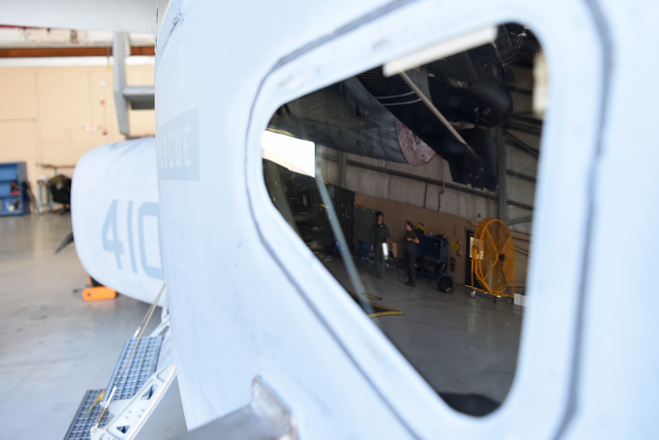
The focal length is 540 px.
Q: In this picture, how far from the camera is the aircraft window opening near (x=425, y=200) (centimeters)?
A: 80.2 cm.
